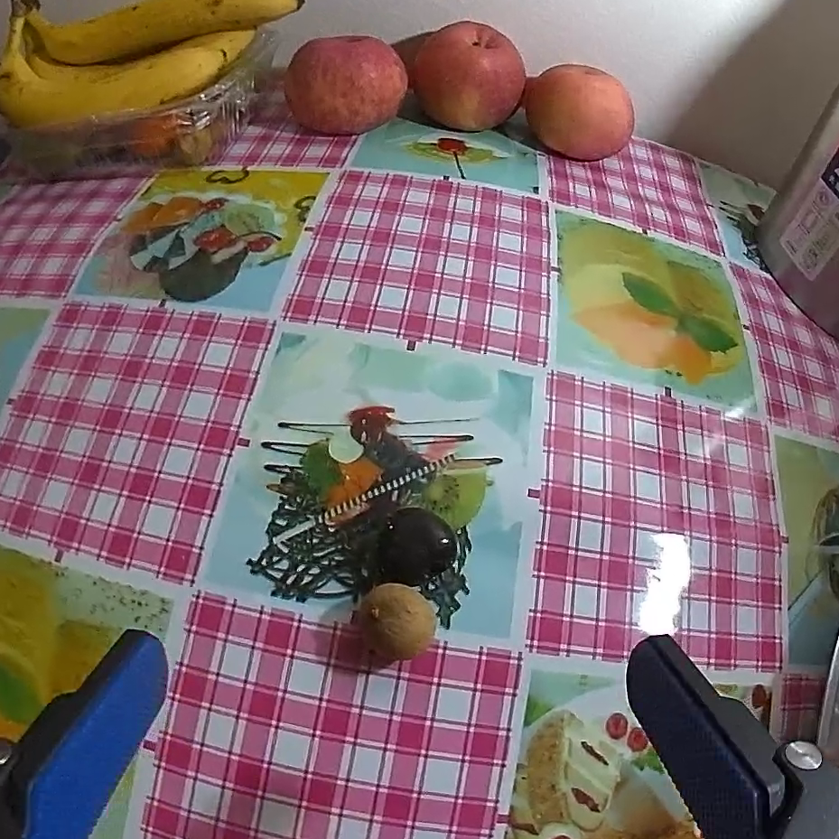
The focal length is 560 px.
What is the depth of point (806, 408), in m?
0.241
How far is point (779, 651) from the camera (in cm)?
19.0
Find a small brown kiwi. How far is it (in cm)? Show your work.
Position in the image: (395, 616)
Endpoints: (368, 593), (424, 649)
Span in the image = sqrt((424 - 368)^2 + (649 - 593)^2) = 79 px
True span ≈ 2.6 cm
Distance = focal length * true span / span in the image = 560 * 2.6 / 79 = 18.4 cm
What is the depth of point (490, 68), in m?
0.279
